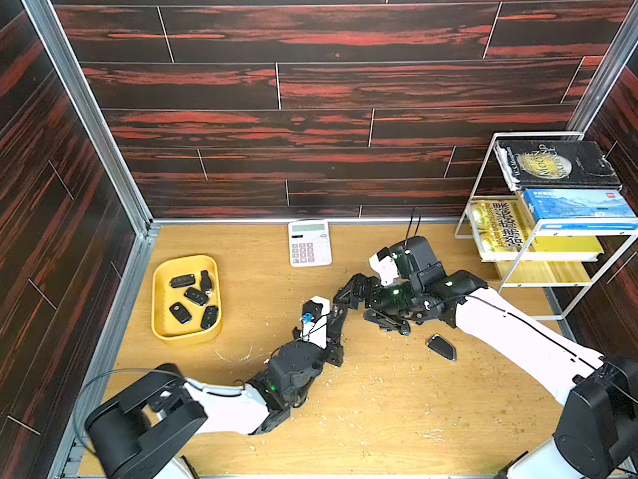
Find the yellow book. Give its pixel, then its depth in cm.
(502, 225), 96.0 cm
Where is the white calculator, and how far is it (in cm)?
(310, 241), 116.0 cm
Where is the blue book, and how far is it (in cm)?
(542, 205), 77.9 cm
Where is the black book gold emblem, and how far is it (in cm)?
(528, 163), 85.4 cm
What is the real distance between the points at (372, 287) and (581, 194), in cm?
47.4
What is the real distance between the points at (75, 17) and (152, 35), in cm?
15.2
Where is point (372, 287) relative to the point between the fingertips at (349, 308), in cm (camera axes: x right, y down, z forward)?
3.4, -5.0, -9.2
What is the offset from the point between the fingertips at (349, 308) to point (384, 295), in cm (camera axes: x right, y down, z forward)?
5.6, -3.6, -9.8
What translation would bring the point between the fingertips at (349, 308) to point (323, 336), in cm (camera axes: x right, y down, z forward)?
-5.5, 3.9, -9.8
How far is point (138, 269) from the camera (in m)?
1.15
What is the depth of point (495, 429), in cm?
84.9
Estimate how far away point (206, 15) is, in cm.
79.9
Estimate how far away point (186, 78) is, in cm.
90.3
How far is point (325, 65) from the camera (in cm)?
87.3
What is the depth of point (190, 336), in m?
0.93
